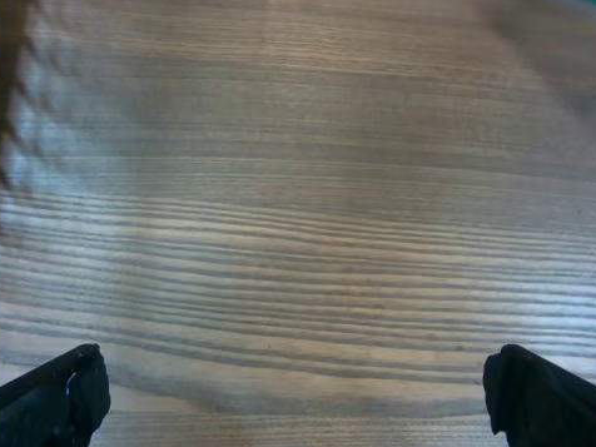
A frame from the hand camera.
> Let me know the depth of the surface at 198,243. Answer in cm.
Approx. 30.4 centimetres
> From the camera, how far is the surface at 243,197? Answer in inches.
Approx. 12.3 inches
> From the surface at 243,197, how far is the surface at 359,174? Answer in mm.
Approx. 93 millimetres
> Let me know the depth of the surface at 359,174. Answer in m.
Approx. 0.321 metres
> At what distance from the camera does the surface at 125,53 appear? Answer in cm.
Approx. 32.9 centimetres
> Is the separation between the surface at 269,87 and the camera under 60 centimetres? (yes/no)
Yes
